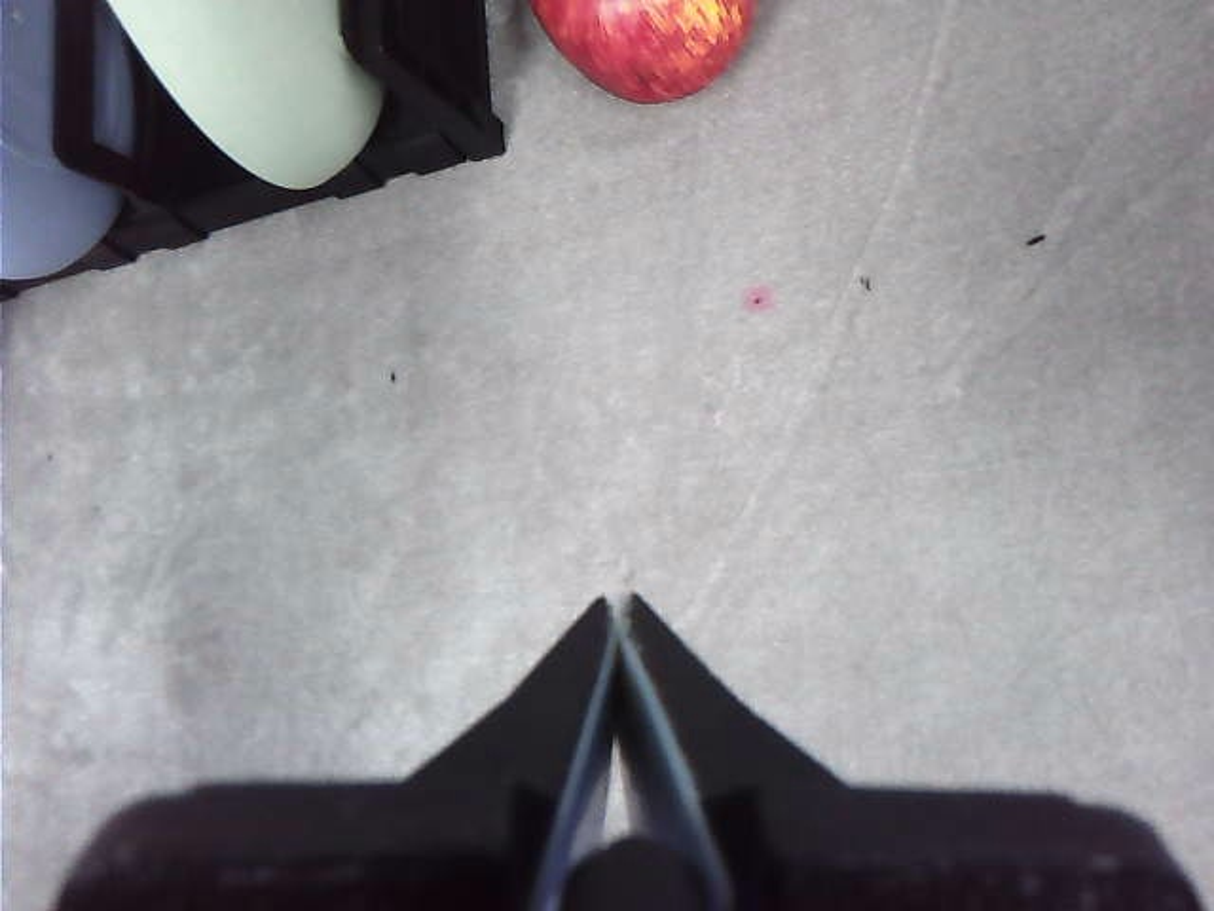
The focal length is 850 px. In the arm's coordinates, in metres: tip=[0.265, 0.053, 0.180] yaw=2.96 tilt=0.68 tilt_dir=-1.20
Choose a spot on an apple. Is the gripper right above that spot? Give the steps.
Apple: at (647, 38)
Spot straight below the gripper: (815, 621)
Error right in the image: about -0.036 m
Error up in the image: about 0.183 m
Image right, in the arm's axes = (cos(yaw), sin(yaw)) = (cos(2.96), sin(2.96)) = (-0.984, 0.181)
Image up, in the arm's axes = (-sin(yaw), cos(yaw)) = (-0.181, -0.984)
Move = error right * image right + error up * image up = -0.036 * (-0.984, 0.181) + 0.183 * (-0.181, -0.984) = (0.002, -0.187) m
New position = tip + move = (0.265, 0.053) + (0.002, -0.187) = (0.267, -0.134) m
Distance to move = sqrt(0.002^2 + (-0.187)^2) = 0.187 m
Lined up (within 0.02 m)? 0.187 >= 0.02, so no
